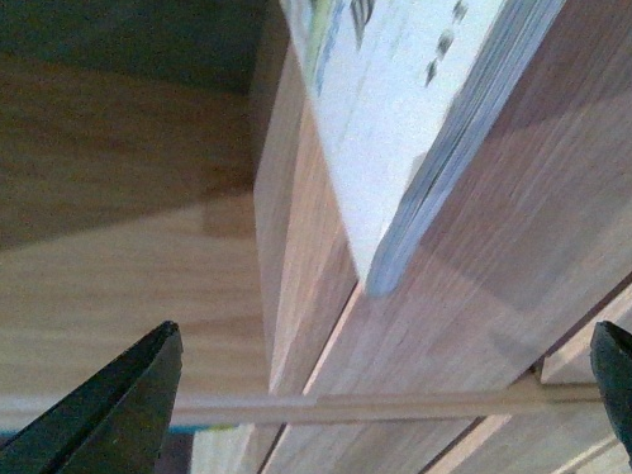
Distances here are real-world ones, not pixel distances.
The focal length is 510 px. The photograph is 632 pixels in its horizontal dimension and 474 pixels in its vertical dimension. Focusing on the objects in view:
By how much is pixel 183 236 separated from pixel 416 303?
0.581ft

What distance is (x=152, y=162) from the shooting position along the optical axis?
37.7 centimetres

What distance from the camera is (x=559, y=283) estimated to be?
0.227 metres

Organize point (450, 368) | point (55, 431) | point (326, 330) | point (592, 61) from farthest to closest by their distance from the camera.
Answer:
1. point (450, 368)
2. point (326, 330)
3. point (592, 61)
4. point (55, 431)

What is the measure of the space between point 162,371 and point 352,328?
0.457 feet

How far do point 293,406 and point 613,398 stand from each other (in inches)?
8.39

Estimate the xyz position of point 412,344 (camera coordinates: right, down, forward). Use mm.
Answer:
(47, 52, 245)

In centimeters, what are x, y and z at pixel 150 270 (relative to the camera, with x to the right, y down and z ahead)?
(-9.9, 2.0, 30.8)

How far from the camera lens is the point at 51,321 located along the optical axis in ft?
0.885

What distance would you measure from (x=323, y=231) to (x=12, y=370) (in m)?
0.169

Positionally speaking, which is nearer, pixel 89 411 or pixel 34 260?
pixel 89 411

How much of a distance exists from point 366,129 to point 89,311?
0.210 meters

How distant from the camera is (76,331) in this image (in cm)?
26.9

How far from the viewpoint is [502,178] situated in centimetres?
16.4

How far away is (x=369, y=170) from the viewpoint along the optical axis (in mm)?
131

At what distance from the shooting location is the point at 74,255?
0.992 feet

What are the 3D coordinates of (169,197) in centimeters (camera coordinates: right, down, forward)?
(-10.2, -2.8, 35.5)

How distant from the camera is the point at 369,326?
0.224m

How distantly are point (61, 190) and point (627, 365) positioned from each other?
0.338 meters

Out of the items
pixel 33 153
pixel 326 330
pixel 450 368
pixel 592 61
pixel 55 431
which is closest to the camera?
pixel 55 431

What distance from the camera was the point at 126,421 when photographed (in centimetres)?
8.1

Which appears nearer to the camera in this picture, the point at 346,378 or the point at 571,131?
the point at 571,131
